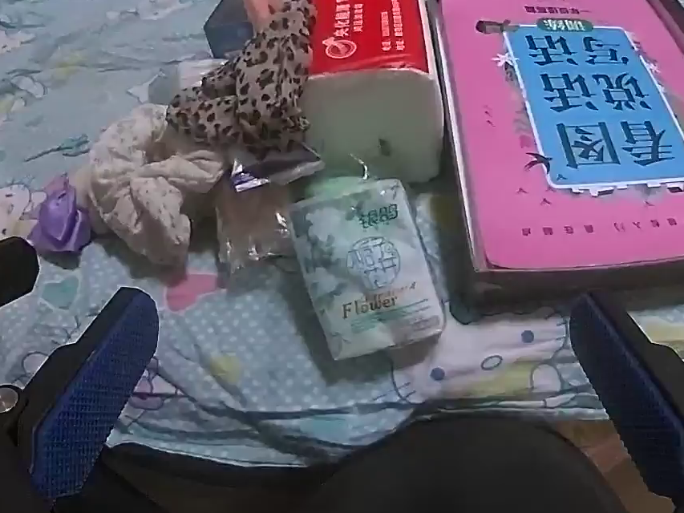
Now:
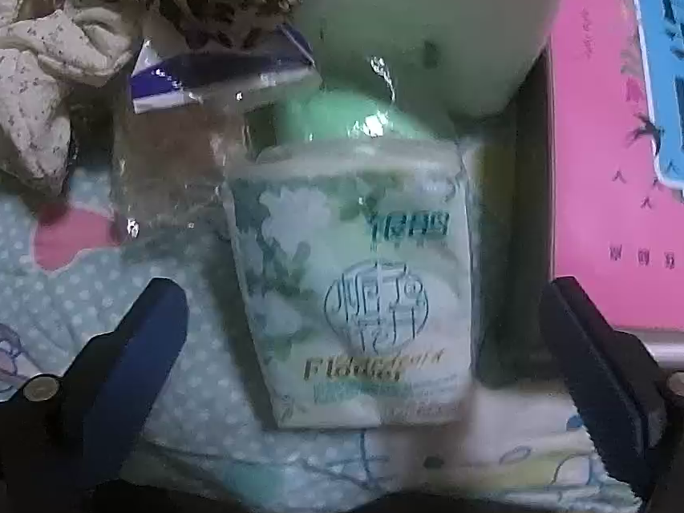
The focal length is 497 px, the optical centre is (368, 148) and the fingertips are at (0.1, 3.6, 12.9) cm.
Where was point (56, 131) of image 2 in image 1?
[183, 219]
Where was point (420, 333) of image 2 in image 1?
[399, 272]
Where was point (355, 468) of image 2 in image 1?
[390, 395]
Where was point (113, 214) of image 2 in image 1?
[218, 272]
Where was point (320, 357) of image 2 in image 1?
[350, 301]
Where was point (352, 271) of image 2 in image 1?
[356, 244]
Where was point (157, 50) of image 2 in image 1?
[241, 163]
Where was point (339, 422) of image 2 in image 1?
[371, 347]
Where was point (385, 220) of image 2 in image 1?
[367, 216]
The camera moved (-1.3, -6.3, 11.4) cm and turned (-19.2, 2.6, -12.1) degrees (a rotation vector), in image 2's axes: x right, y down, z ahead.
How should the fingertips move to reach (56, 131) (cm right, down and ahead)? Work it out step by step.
Match in image 1: (183, 219)
Lens distortion: large, but it mostly cancels out here
Without the rotation = (183, 219) rotated by (19.2, -2.6, 12.1) degrees = (159, 7)
Disparity in y = 7 - 131 = -124 px
Pixels from centre = 7 - 148 = -141 px
Depth = (focal length × move down - pixels from centre × move ahead) / disparity = (497 × (-6.3) - (-141) × 11.4) / (-124) = (-3131.1 - (-1607.4)) / (-124) = -1523.7 / (-124) = 12.3 cm
Right of the camera ≈ -9.0 cm
Down from the camera ≈ -0.5 cm
From the fingertips = (right, down, depth) - fingertips = (-9.0, -0.5, 12.3) - (0.1, 3.6, 12.9) = (-9.1, -4.1, -0.6) cm
Between the fingers? no
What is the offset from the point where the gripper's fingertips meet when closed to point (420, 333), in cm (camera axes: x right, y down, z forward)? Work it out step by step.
Match in image 1: (399, 272)
Lens distortion: small
Without the rotation = (399, 272) rotated by (19.2, -2.6, 12.1) degrees = (367, 105)
Disparity in y = 105 - 333 = -228 px
Pixels from centre = 105 - 148 = -43 px
Depth = (focal length × move down - pixels from centre × move ahead) / disparity = (497 × (-6.3) - (-43) × 11.4) / (-228) = (-3131.1 - (-490.2)) / (-228) = -2640.9 / (-228) = 11.6 cm
Right of the camera ≈ 1.3 cm
Down from the camera ≈ 4.5 cm
From the fingertips = (right, down, depth) - fingertips = (1.3, 4.5, 11.6) - (0.1, 3.6, 12.9) = (1.2, 0.9, -1.3) cm
Between the fingers? yes
